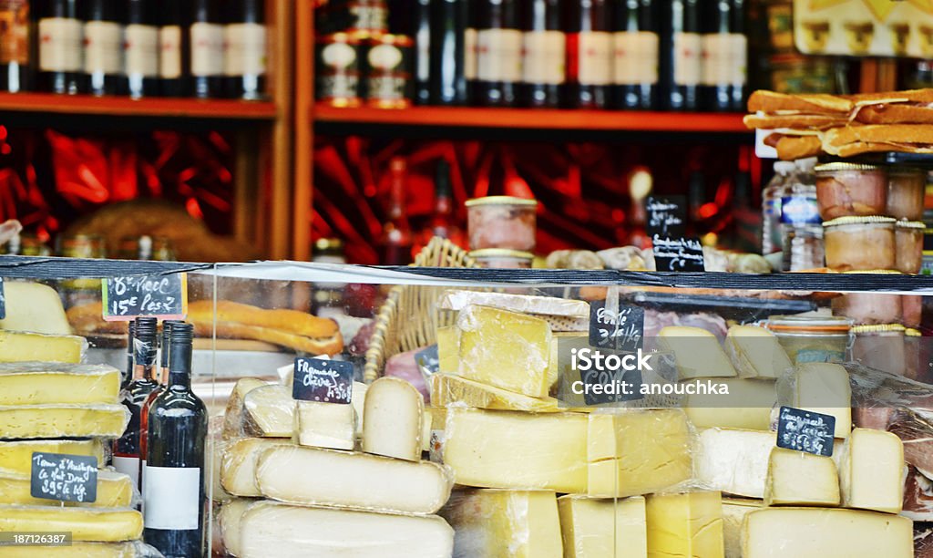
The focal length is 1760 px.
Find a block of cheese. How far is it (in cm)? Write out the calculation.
Pixel: (351, 480)
Opposite edges: (256, 470), (450, 490)
Span in pixels = √((450 − 256)² + (490 − 470)²) = 195 px
Actual span ≈ 23.8 cm
Distance from the camera = focal length × actual span / span in pixels = 1760 × 23.8 / 195 = 214.8 cm
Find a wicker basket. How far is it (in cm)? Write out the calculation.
Pixel: (414, 310)
Opposite edges: (366, 383), (455, 244)
Span in pixels = √((455 − 366)² + (383 − 244)²) = 165 px
Actual span ≈ 21.1 cm
Distance from the camera = focal length × actual span / span in pixels = 1760 × 21.1 / 165 = 225.1 cm
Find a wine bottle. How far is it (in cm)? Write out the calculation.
Pixel: (137, 397)
Opposite edges: (127, 474), (148, 317)
Span in pixels = √((148 − 127)² + (474 − 317)²) = 158 px
Actual span ≈ 20.1 cm
Distance from the camera = focal length × actual span / span in pixels = 1760 × 20.1 / 158 = 223.9 cm
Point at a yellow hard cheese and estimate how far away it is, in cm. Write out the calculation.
Pixel: (505, 350)
Opposite edges: (457, 320), (549, 384)
Span in pixels = √((549 − 457)² + (384 − 320)²) = 112 px
Actual span ≈ 14.2 cm
Distance from the camera = focal length × actual span / span in pixels = 1760 × 14.2 / 112 = 223.1 cm
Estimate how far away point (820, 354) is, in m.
2.267
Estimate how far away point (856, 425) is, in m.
2.250
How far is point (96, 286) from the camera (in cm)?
221.4
